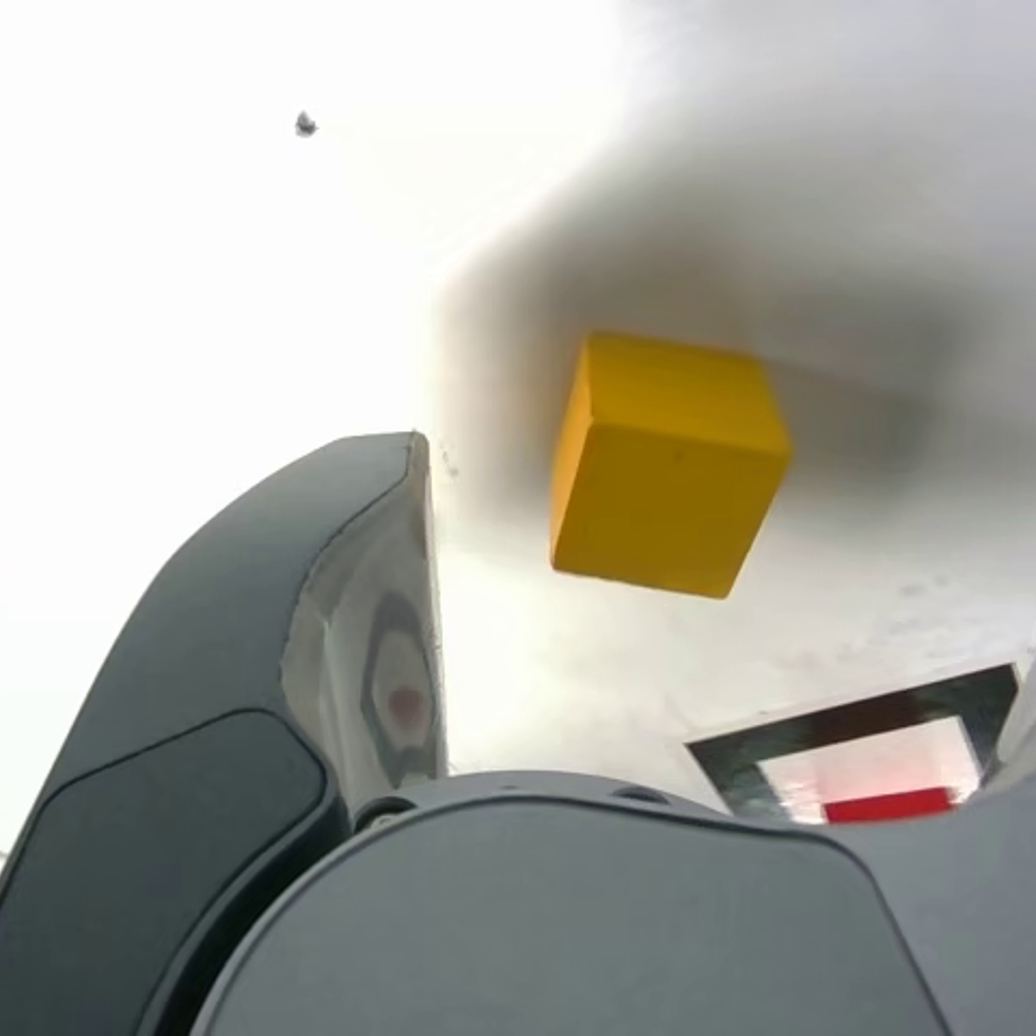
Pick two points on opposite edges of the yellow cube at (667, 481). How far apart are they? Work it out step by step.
True span ≈ 5.4 cm
Edges: (649, 586), (692, 348)
Span in the image = √((692 − 649)² + (586 − 348)²) = 242 px
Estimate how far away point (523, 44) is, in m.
0.159
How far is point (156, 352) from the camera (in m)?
0.214
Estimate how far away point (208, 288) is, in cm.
20.0
